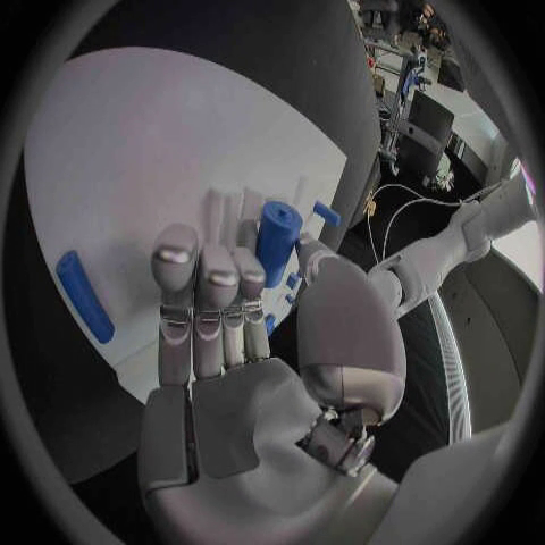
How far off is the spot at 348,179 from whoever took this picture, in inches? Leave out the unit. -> 12.3
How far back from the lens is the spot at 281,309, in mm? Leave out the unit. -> 375
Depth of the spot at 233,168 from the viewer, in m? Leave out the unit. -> 0.099
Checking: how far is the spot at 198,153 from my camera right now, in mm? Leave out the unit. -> 75
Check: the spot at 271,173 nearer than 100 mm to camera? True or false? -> false
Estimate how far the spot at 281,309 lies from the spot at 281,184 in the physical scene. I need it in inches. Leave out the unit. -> 10.8
